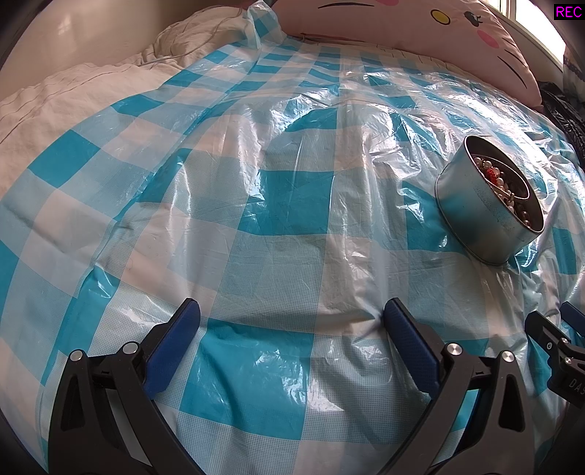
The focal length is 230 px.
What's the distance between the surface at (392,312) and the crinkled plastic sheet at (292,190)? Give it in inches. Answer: 3.8
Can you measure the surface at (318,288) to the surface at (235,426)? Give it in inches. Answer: 3.1
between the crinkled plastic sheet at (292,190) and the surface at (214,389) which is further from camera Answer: crinkled plastic sheet at (292,190)
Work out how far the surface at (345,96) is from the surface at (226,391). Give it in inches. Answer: 11.8
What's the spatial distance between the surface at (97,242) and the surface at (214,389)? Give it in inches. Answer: 4.1
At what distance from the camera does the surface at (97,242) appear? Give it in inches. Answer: 3.8
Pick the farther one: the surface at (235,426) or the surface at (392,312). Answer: surface at (392,312)
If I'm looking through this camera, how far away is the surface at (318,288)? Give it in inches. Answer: 4.3
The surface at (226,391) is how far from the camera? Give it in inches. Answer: 3.1
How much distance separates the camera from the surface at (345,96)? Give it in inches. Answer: 9.1
